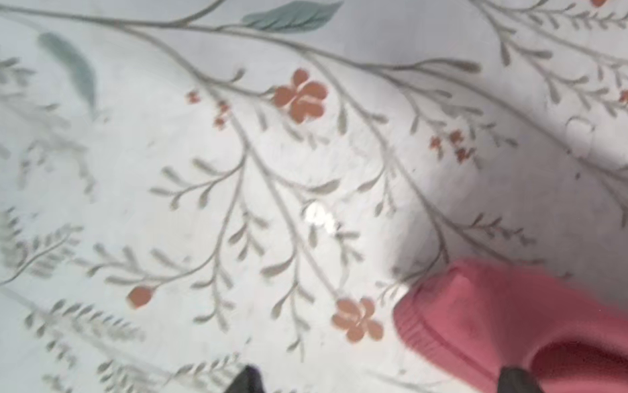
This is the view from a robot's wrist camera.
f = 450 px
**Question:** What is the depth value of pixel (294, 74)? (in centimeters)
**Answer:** 13.4

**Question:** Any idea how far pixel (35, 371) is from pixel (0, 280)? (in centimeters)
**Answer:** 3.8

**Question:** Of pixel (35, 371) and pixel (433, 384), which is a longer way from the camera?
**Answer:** pixel (35, 371)

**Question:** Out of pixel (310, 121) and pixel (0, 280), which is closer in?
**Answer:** pixel (310, 121)

